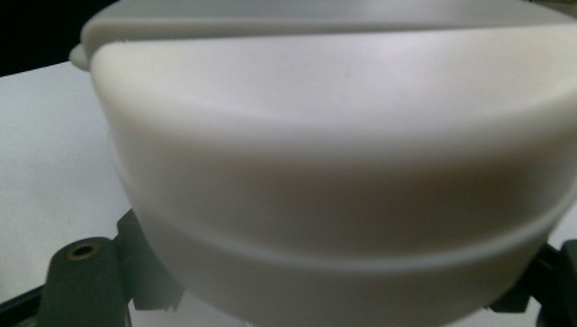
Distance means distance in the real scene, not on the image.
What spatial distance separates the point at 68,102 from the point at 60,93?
27 mm

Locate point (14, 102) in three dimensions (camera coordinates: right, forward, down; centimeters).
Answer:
(-25.5, 27.4, -5.6)

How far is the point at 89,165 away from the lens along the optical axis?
20.5 cm

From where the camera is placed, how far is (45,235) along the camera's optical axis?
160mm

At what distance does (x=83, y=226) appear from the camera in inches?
6.49

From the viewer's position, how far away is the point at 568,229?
0.164 metres

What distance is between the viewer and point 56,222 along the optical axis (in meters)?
0.166

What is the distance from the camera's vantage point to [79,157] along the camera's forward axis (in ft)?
0.696

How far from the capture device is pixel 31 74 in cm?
32.4

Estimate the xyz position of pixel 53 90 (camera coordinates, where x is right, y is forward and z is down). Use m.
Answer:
(-0.235, 0.294, -0.073)

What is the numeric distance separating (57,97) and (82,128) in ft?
0.247

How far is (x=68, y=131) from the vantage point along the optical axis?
9.35 inches

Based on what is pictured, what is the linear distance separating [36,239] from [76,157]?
0.072m

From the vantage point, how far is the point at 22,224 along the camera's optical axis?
0.166m

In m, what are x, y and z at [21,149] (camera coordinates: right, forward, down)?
(-0.199, 0.219, -0.010)
